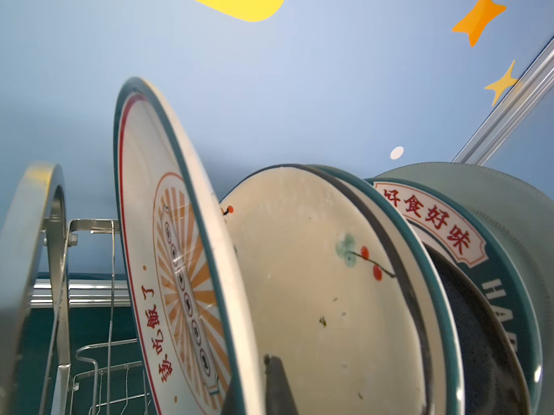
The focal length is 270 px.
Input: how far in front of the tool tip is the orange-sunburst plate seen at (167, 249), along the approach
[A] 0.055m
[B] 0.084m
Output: B
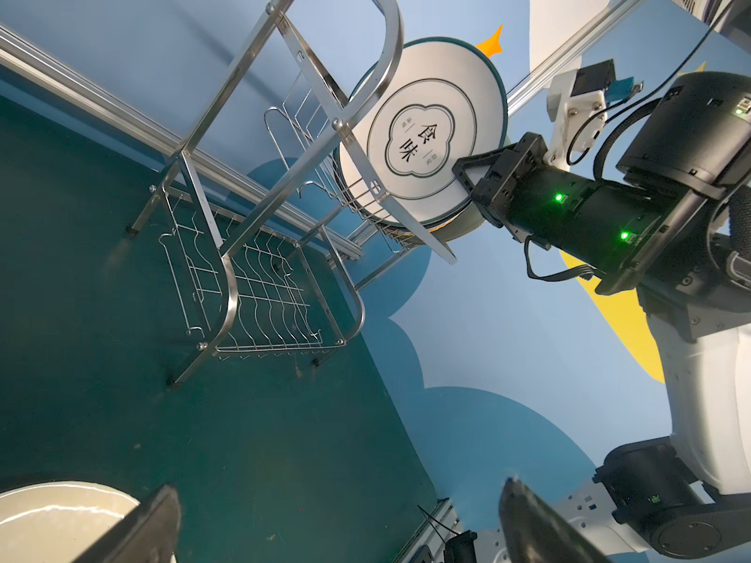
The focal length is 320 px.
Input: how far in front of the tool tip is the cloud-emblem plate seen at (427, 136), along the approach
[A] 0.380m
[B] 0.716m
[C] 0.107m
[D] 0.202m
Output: A
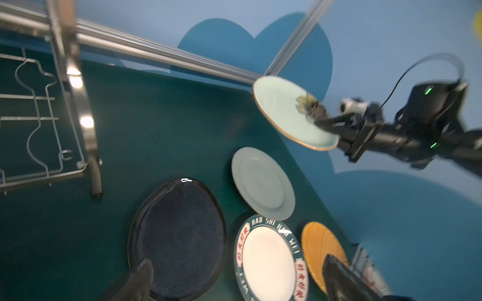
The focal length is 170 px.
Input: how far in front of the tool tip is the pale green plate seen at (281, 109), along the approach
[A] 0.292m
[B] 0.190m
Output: A
